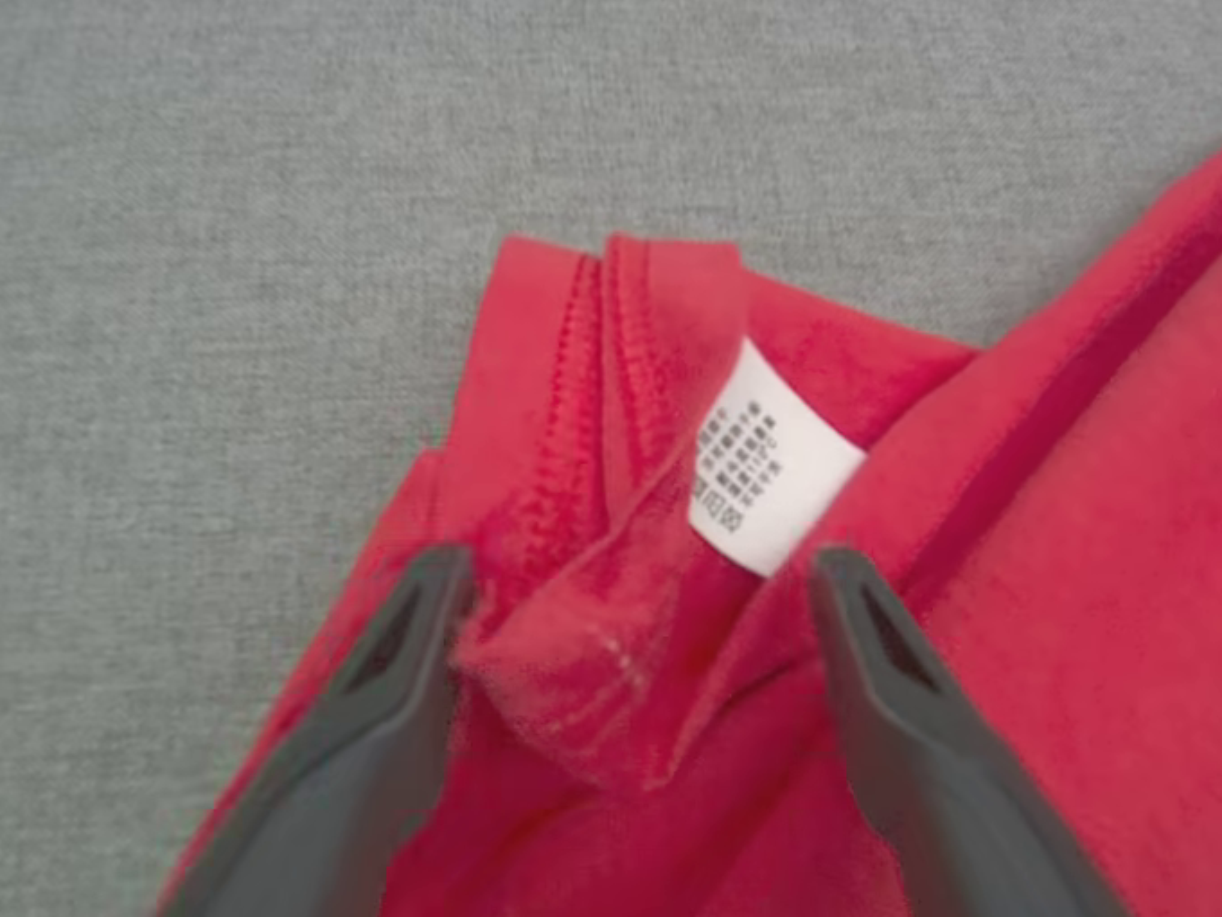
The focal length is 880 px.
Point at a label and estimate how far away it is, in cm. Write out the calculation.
Location: (764, 462)
Edges: (703, 420), (822, 515)
Size in pixels = sqrt((822 - 703)^2 + (515 - 420)^2) = 152 px
True size ≈ 2.1 cm
Distance = focal length * true size / size in pixels = 880 * 2.1 / 152 = 12.2 cm
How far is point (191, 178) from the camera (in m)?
0.152
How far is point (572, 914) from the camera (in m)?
0.111
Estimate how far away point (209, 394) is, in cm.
13.8
